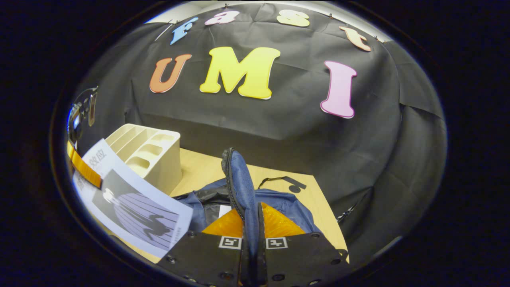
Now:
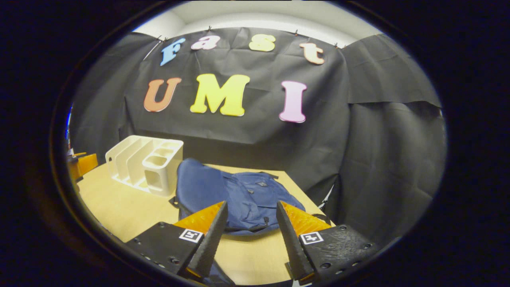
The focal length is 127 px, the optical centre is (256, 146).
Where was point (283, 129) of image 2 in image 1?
[322, 123]
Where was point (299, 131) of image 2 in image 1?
[342, 129]
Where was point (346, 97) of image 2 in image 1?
[397, 95]
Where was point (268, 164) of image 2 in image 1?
[296, 166]
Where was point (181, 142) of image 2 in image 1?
[177, 135]
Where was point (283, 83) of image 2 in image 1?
[326, 63]
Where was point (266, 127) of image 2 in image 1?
[301, 118]
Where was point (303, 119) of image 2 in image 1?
[351, 114]
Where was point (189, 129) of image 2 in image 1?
[197, 114]
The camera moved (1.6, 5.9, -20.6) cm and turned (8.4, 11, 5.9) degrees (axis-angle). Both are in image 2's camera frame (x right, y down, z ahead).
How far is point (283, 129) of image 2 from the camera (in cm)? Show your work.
Same point in image 1: (322, 123)
Lens distortion: too large to triangulate
Estimated depth ~ 75.5 cm
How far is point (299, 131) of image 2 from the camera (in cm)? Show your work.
Same point in image 1: (342, 129)
Lens distortion: too large to triangulate
Estimated depth ~ 77.1 cm
